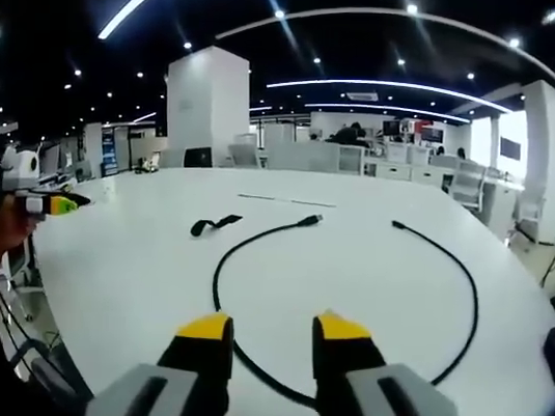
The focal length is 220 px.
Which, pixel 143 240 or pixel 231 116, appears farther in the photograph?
pixel 231 116

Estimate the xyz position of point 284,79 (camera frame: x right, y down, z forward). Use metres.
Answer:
(0.192, -3.061, 4.552)

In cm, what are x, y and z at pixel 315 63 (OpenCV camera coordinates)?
(80.1, -293.3, 369.6)

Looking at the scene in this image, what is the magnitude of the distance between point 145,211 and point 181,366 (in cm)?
56.2

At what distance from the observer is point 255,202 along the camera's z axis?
1.912ft

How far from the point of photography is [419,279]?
232 mm

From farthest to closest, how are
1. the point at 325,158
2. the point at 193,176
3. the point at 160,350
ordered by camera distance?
the point at 325,158, the point at 193,176, the point at 160,350

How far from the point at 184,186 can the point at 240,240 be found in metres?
0.600

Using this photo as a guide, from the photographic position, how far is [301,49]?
3.150 meters

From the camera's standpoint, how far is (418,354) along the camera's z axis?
127 millimetres

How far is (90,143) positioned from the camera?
14.890ft

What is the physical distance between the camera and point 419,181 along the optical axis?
6.695 feet

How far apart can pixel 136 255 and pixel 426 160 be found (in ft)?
9.874

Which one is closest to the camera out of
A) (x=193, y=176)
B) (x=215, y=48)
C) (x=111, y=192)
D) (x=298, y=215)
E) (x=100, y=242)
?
(x=100, y=242)

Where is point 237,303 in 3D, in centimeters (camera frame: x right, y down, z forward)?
(-4.2, 10.0, 21.2)

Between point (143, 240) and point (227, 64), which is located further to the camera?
point (227, 64)

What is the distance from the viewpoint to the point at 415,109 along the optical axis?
5.016 m

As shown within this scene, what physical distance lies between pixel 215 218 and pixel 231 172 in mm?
749

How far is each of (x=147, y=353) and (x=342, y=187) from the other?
77.6 cm

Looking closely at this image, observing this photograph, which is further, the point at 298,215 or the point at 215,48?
the point at 215,48

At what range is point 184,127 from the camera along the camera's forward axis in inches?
120.79

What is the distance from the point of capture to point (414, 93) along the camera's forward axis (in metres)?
4.519

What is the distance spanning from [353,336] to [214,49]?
3.572 m
